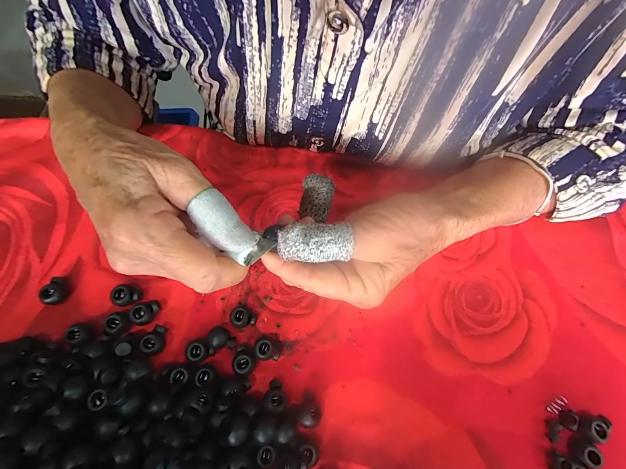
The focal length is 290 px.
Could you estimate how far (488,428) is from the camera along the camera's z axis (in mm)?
190

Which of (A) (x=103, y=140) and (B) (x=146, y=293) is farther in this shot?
(B) (x=146, y=293)

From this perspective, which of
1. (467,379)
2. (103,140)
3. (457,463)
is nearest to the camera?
(103,140)

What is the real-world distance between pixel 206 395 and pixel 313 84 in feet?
0.686

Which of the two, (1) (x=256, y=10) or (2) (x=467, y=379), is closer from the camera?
(1) (x=256, y=10)

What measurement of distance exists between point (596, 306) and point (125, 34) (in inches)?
16.43

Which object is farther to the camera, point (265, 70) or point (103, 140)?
point (265, 70)

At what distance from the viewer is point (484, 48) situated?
16.5cm

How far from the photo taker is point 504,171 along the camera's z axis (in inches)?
8.20

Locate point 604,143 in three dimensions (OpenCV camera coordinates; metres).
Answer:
(0.205, -0.064, 0.203)

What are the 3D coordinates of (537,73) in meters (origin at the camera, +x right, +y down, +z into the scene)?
(0.142, -0.102, 0.183)

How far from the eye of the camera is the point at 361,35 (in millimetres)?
157

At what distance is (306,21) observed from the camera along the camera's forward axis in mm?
161

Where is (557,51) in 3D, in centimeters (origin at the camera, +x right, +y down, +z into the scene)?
(14.3, -10.7, 17.0)

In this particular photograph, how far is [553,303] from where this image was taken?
225 millimetres

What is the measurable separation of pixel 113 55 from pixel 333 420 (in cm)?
31.6

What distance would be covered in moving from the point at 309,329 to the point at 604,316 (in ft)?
0.747

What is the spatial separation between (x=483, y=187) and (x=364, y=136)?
94 mm

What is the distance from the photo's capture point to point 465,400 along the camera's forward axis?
0.198 metres

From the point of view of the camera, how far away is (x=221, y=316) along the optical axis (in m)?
0.216

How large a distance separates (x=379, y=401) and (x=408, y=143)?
18.6cm

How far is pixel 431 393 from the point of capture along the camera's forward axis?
198 millimetres

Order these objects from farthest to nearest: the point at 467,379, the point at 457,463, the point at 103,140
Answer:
the point at 467,379
the point at 457,463
the point at 103,140
